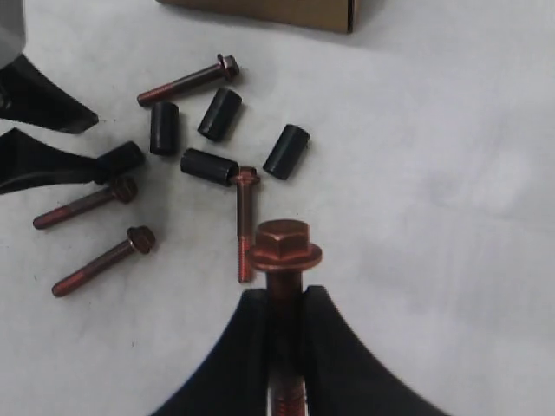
- Checking: how far is the surface at <349, 356> from my camera right now?
- It's 7.6cm away.
- Which object has the greater depth, the copper bolt located at <285, 247> or the surface at <103, 95>?
- The surface at <103, 95>.
- How far does the surface at <157, 178> lie from the point of view of this shot?
- The depth is 28.8cm.
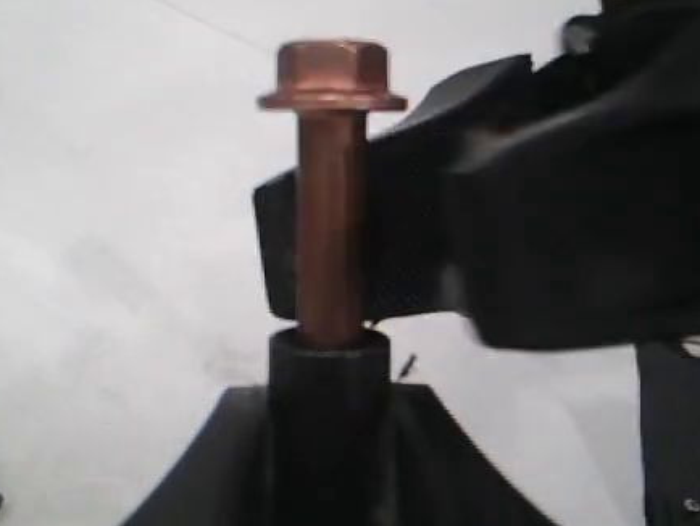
- Checking: how far is the sleeve located at <326, 515> from my camera right now?
- It's 10.5cm away.
- Which object has the greater depth, the surface at <265, 460> or the surface at <505, 37>?
- The surface at <505, 37>.
- How far does the bolt located at <329, 192> lie from the point of view of this shot?
- The depth is 10.6cm.
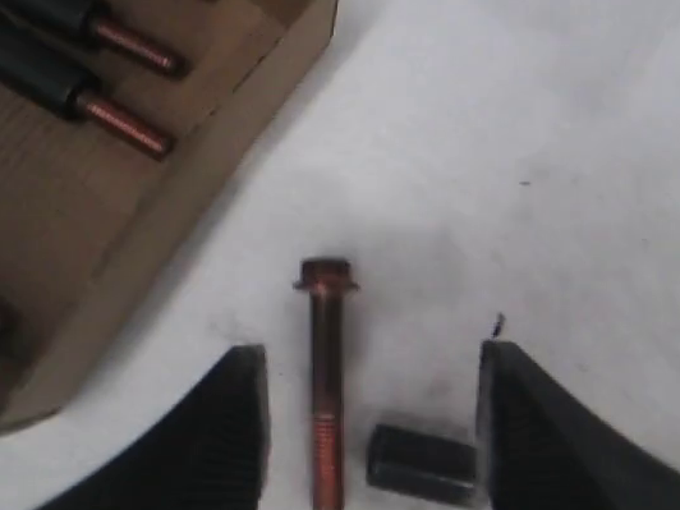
- Checking: how far is the short black cylindrical sleeve located at <423, 463> from my camera right now?
- It's 19.8cm away.
- Which object has the greater depth, the copper-coloured flanged bolt located at <327, 395> or the surface at <678, 129>?
- The surface at <678, 129>.
- How far does the surface at <449, 490> lie from the point of view of this shot?
- The depth is 19.5cm.
